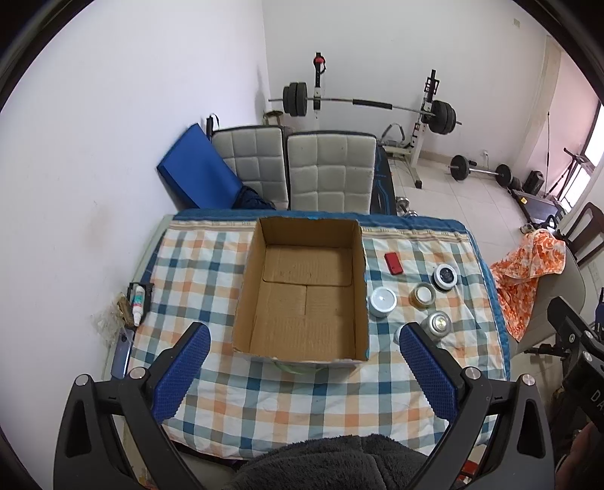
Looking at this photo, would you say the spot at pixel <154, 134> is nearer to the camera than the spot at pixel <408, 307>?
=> no
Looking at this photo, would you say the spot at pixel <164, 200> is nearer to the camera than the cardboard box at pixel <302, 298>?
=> no
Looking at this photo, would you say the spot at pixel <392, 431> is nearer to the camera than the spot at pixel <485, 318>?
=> yes
